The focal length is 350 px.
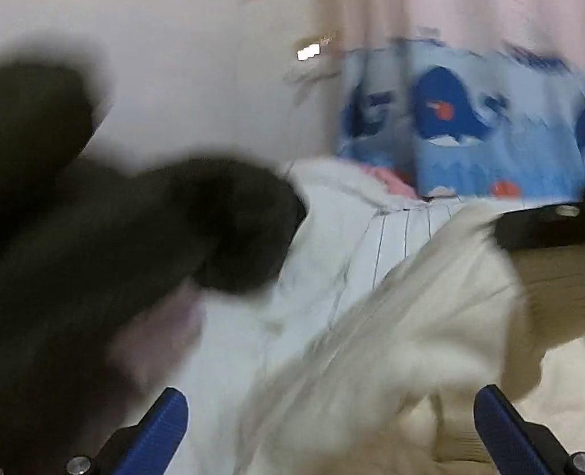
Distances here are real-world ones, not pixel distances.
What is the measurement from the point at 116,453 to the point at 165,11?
117.0 cm

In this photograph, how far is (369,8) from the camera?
0.871 metres

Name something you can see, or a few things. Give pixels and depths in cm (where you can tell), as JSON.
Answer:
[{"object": "cream quilted jacket", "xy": [373, 384]}, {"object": "blue whale-print pillow", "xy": [464, 123], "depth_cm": 87.8}, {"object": "cuff", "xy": [567, 288]}]

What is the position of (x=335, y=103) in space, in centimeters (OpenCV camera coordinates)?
(13.6, -46.0, 113.1)

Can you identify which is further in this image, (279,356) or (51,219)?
(279,356)

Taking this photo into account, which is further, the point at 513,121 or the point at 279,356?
the point at 513,121

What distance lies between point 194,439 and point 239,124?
1128 mm

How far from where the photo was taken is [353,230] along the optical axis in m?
0.777

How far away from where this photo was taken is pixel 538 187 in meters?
0.862

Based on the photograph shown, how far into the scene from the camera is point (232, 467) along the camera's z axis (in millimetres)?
266

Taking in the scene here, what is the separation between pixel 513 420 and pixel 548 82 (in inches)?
43.76

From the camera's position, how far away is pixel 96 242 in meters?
0.264

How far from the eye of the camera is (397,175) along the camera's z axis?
1.037 metres

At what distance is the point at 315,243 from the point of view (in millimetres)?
732

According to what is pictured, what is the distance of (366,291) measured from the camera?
59.7 cm

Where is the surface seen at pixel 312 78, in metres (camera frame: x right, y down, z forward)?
(0.058, -0.554, 1.127)

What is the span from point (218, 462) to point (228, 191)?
317mm

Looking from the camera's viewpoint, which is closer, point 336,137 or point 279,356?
point 279,356
